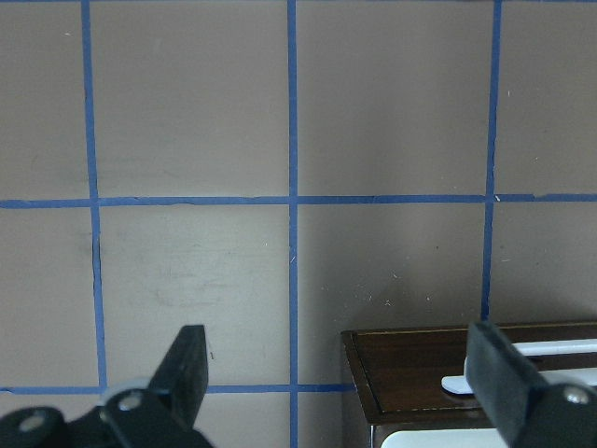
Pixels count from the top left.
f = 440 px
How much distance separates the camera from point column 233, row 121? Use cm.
51.9 cm
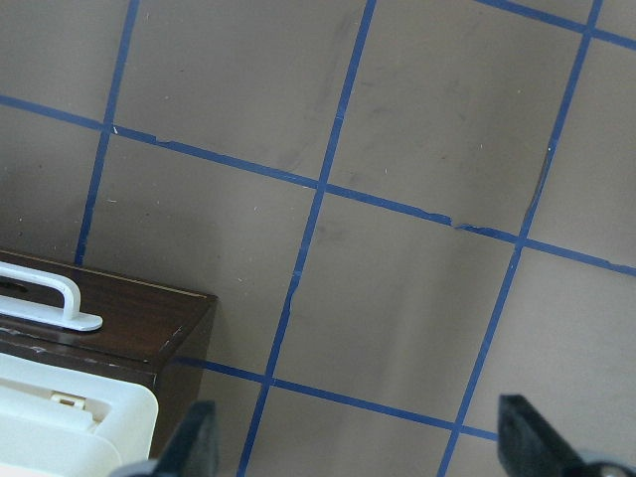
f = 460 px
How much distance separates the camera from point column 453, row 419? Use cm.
56.2 cm
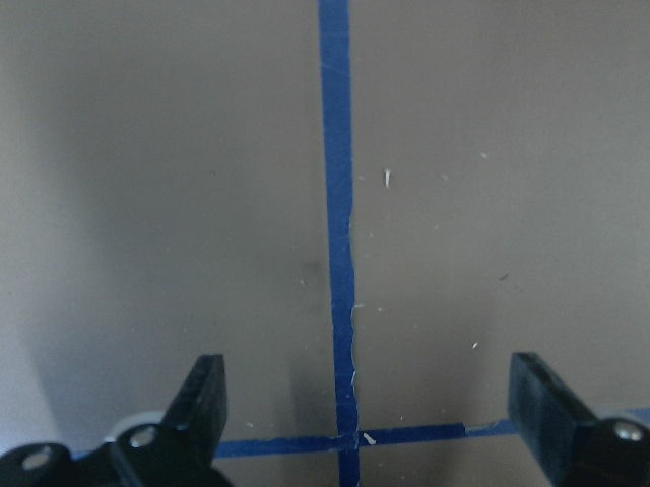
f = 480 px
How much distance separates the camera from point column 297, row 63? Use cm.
16.0 cm
